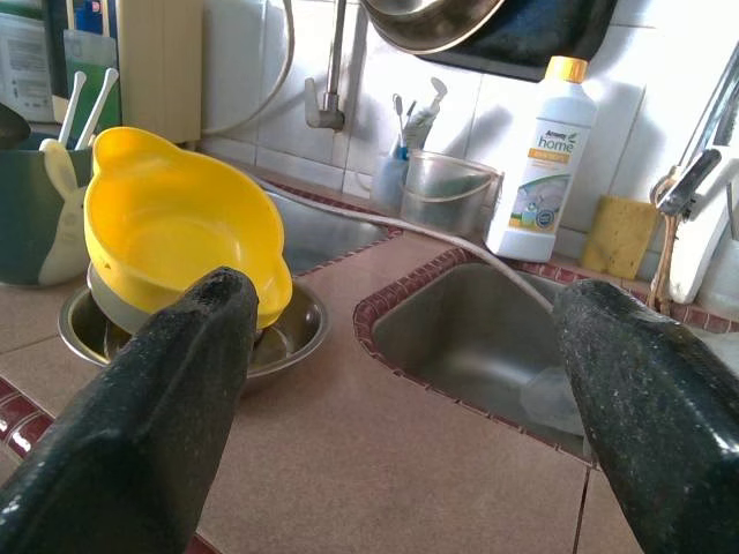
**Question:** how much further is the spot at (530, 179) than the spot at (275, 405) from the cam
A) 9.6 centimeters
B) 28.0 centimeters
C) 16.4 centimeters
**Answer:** B)

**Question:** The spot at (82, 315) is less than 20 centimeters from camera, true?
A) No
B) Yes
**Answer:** A)

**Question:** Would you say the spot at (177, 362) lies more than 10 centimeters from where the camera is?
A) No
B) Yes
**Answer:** A)

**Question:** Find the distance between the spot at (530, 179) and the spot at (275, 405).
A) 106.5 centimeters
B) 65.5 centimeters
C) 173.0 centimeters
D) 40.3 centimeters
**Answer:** D)

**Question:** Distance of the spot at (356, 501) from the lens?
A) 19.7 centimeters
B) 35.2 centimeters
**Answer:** A)

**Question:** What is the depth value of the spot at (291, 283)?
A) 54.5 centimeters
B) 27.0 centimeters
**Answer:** B)

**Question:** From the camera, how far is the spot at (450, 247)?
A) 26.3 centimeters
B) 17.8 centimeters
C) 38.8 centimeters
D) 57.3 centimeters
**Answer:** D)

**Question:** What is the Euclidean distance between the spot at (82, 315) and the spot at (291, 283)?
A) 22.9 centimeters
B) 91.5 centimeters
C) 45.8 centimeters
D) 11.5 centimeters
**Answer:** D)

